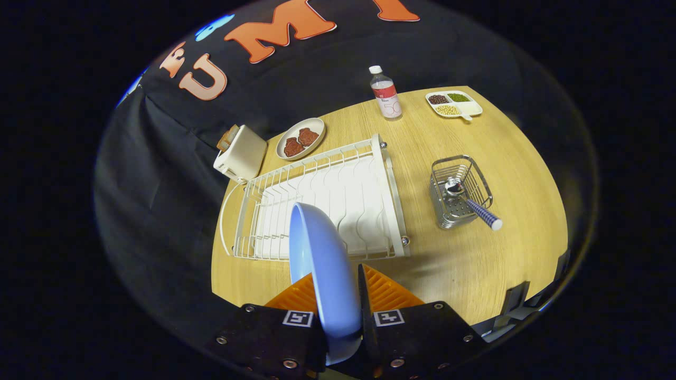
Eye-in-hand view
distance camera to the wooden table near x=475, y=263 (centimetres) ... 20.5
distance camera to the light blue plate near x=321, y=263 (centimetres) ... 9.3
distance camera to the bottle near x=385, y=93 (centimetres) ... 33.4
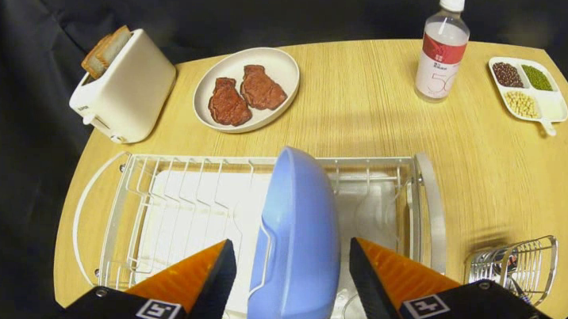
distance camera to the dish rack near x=130, y=216 (centimetres) ... 36.5
distance camera to pixel x=309, y=134 (centimetres) ... 36.5
distance camera to pixel x=446, y=222 (centimetres) ... 26.0
